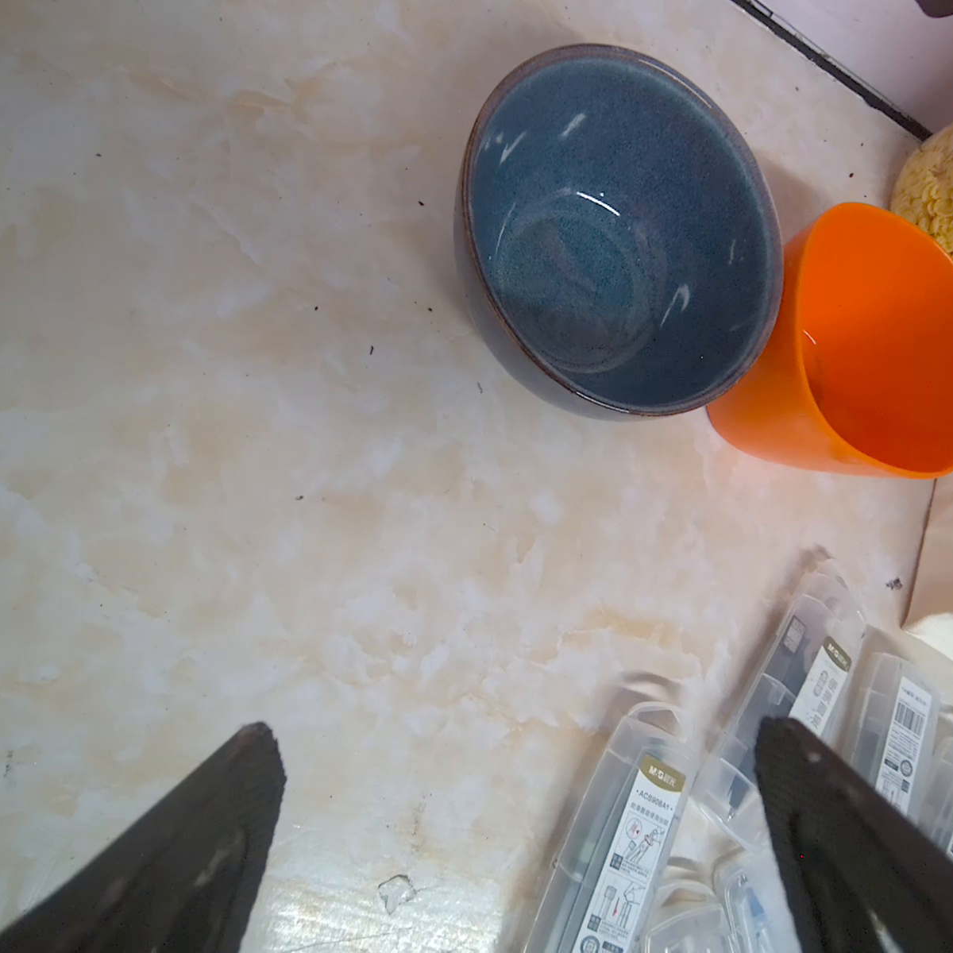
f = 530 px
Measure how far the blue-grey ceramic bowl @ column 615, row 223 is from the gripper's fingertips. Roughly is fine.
237 millimetres
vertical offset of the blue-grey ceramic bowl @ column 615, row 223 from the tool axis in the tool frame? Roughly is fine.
up by 66 millimetres
